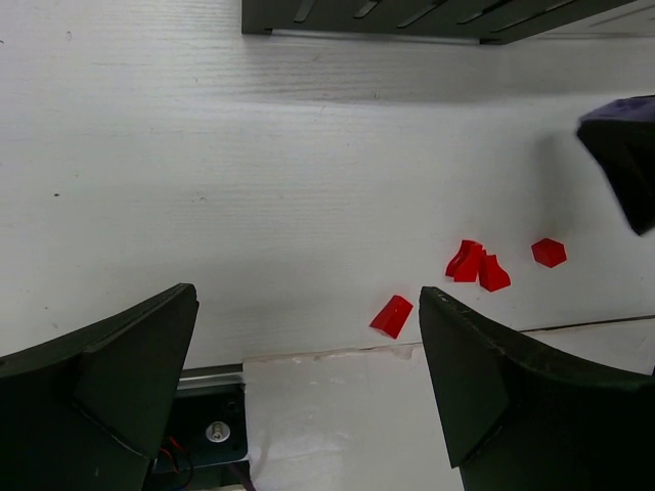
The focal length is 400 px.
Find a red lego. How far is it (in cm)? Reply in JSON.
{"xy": [390, 321], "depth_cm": 32.1}
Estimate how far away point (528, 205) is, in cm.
33.1
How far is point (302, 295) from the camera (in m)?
0.316
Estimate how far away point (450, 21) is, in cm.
23.1
